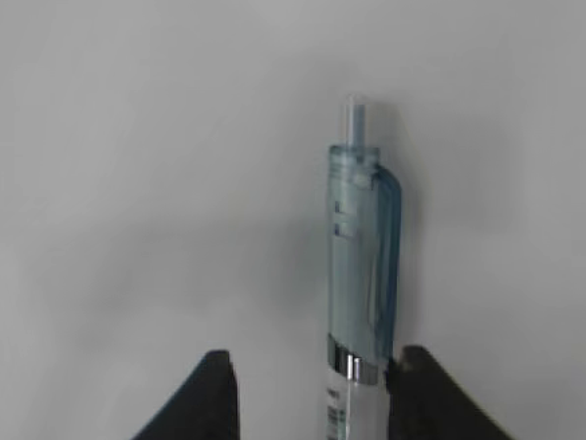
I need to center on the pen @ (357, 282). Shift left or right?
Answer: right
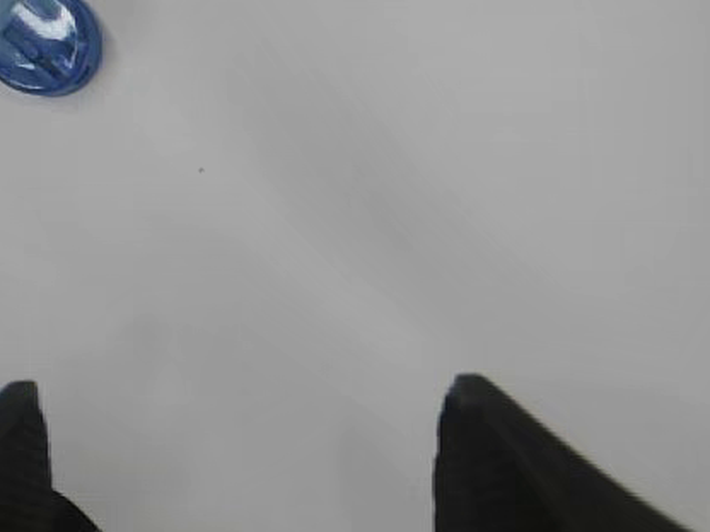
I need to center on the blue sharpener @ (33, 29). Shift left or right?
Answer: left
